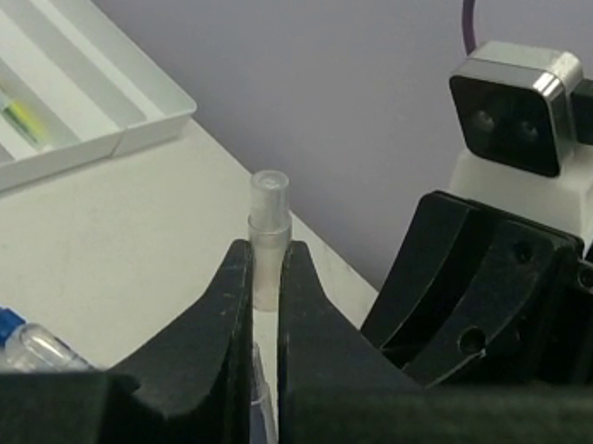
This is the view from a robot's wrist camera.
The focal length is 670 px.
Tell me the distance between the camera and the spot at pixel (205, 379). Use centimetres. Maybe 7.8 centimeters.
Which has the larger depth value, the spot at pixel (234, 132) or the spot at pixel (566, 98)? Probably the spot at pixel (234, 132).
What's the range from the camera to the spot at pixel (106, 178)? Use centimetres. Roughly 66.1 centimeters from the viewpoint.
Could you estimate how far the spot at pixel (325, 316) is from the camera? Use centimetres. 10.3 centimeters or so.
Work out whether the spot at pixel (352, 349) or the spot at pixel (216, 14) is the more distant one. The spot at pixel (216, 14), it's more distant.
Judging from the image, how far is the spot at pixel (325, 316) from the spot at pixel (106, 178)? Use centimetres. Close to 59.3 centimeters.
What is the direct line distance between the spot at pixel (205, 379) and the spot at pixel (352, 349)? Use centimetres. I get 2.1 centimeters.
